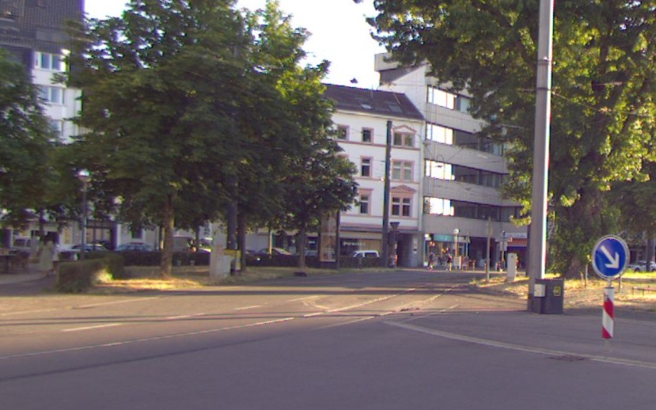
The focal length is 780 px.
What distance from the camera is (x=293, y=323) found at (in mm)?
15445

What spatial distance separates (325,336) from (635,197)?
3723 centimetres

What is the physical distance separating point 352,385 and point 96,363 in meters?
3.56

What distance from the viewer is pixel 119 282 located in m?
27.5

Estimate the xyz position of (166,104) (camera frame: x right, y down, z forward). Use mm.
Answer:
(-5315, -3232, 28568)

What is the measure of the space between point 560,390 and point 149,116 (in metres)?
22.7

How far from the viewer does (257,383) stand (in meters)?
8.46

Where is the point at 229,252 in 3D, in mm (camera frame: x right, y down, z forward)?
(-4308, 2125, 37344)

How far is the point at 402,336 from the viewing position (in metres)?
13.0

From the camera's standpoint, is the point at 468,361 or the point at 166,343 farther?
the point at 166,343

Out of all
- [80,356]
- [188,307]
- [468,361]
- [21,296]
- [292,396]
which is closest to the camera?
[292,396]

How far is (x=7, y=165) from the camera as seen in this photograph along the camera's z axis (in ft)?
111

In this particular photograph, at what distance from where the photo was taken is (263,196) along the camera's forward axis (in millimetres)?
38315

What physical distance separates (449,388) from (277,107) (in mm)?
32170

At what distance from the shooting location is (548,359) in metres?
10.2

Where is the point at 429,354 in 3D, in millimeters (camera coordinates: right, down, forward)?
(1391, 1995, 10642)

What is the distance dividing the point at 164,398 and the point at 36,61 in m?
72.5

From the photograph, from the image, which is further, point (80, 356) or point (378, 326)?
point (378, 326)

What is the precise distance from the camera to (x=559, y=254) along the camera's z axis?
33.6 m

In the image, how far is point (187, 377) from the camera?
8.96 meters

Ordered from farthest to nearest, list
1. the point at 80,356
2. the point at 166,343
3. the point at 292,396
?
1. the point at 166,343
2. the point at 80,356
3. the point at 292,396

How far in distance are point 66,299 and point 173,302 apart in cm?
288
